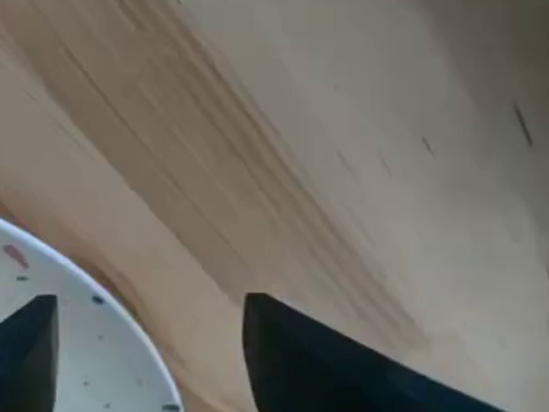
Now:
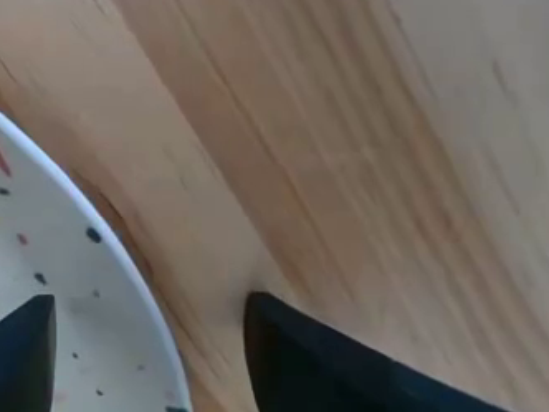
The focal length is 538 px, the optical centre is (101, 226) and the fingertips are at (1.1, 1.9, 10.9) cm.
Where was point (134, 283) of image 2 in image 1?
[129, 325]
